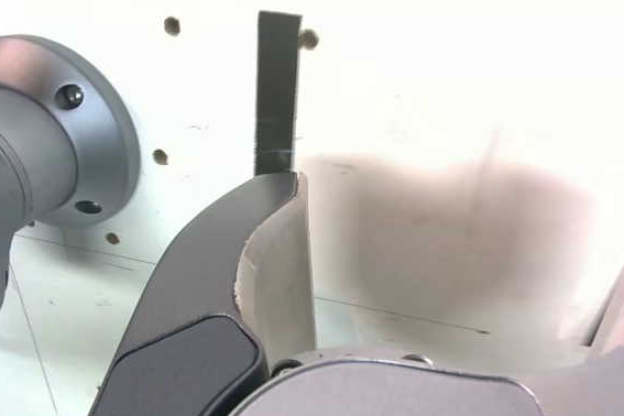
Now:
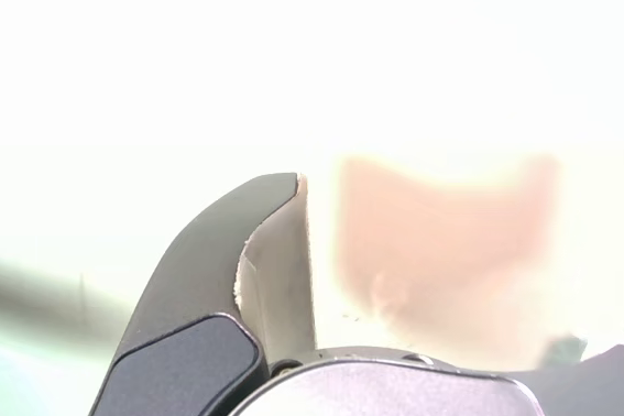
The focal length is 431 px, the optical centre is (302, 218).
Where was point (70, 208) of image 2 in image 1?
[517, 23]
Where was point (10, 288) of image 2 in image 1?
[373, 198]
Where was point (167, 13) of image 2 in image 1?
out of view
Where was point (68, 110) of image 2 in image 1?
out of view
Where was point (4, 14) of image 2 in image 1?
out of view
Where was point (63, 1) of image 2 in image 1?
out of view
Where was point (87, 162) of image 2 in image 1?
out of view
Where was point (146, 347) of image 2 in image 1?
on the gripper
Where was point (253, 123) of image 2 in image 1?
out of view
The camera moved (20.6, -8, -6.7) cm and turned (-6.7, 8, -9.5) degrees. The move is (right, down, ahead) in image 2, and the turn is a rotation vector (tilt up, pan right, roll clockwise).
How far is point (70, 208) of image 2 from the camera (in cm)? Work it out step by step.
In image 1: (517, 23)
Lens distortion: small
Corrected for the turn = (517, 23) rotated by (6.7, -8, 9.5) degrees = (488, 8)
Shift in x = 488 - 70 = 418 px
Pixels from centre = 488 - 302 = 186 px
Depth = (focal length * move right - pixels from centre * move ahead) / shift = (431 * 20.6 - 186 * (-6.7)) / 418 = (8878.6 - (-1246.2)) / 418 = 10124.8 / 418 = 24.2 cm
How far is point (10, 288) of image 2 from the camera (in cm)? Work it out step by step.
In image 1: (373, 198)
Lens distortion: small
Corrected for the turn = (373, 198) rotated by (6.7, -8, 9.5) degrees = (319, 155)
Shift in x = 319 - 10 = 309 px
Pixels from centre = 319 - 302 = 17 px
Depth = (focal length * move right - pixels from centre * move ahead) / shift = (431 * 20.6 - 17 * (-6.7)) / 309 = (8878.6 - (-113.9)) / 309 = 8992.5 / 309 = 29.1 cm
